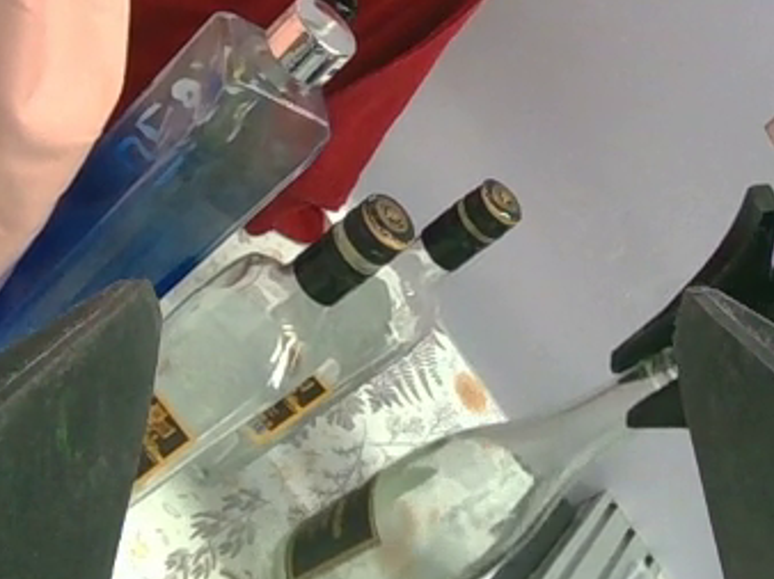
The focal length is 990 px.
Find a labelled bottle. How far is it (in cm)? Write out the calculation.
Position in the image: (427, 525)
Edges: (444, 440), (511, 552)
Apparent size = sqrt((511 - 444)^2 + (552 - 440)^2) = 131 px
Physical size: about 7.0 cm
Distance from the camera = focal length * physical size / apparent size = 990 * 7.0 / 131 = 52.9 cm
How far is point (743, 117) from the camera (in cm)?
84.7
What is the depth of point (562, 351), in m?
0.963
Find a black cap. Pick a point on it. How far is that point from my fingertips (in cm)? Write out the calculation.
Where the fingertips would meet: pixel (421, 304), depth: about 14.9 cm
Black cap: pixel (488, 213), depth: about 51.9 cm
Ahead = object depth - fingertip depth = 51.9 - 14.9 = 37.0 cm
Right of the fingertips: about 3.0 cm
Down from the fingertips: about -0.1 cm
Distance = sqrt(ahead^2 + right^2 + down^2) = sqrt(37.0^2 + 3.0^2 + (-0.1)^2) = 37.1 cm
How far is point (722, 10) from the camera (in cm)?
83.9
